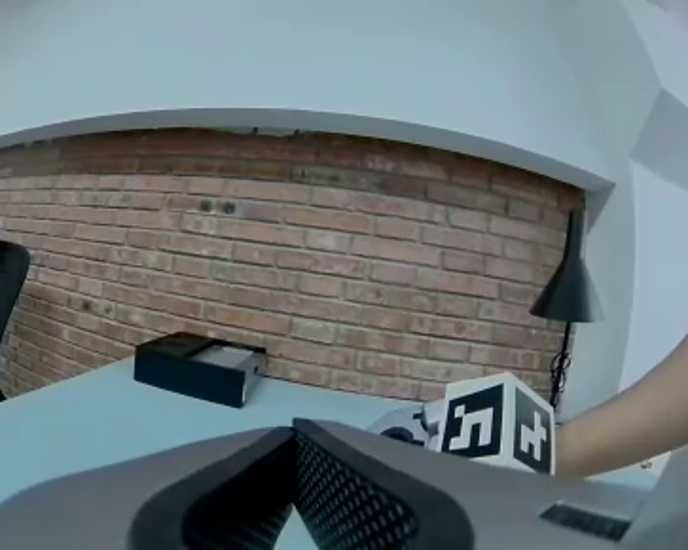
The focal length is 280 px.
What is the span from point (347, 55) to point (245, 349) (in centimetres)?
78.3

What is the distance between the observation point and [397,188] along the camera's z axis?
74.3 centimetres

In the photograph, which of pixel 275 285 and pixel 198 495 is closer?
pixel 198 495

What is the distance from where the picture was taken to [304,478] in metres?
0.088

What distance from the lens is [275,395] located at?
0.597 m

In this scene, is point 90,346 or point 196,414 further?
point 90,346

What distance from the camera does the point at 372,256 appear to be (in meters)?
0.731

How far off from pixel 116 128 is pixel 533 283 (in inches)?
51.26

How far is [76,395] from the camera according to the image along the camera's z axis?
34.5 centimetres

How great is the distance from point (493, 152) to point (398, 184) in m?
0.256

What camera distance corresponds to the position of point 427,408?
25.4 centimetres

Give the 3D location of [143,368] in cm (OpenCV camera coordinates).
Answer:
(-40.9, 19.7, 47.9)

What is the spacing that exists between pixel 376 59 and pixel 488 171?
0.420 metres

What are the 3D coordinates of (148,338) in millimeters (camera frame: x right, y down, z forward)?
(-552, 184, 682)

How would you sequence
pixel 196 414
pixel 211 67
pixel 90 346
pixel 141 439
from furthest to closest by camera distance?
pixel 90 346, pixel 211 67, pixel 196 414, pixel 141 439

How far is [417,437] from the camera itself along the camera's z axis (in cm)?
24.0

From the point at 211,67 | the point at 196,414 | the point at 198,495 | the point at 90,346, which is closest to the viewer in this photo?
the point at 198,495

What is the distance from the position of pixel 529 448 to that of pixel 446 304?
23.33 inches

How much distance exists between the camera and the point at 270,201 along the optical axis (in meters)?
0.723

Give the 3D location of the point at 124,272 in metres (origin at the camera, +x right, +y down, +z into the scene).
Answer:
(-0.644, -0.012, 0.687)

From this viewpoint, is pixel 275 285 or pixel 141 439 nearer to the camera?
pixel 141 439

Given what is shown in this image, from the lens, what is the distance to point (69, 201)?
68.3 centimetres

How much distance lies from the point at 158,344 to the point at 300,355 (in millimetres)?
348
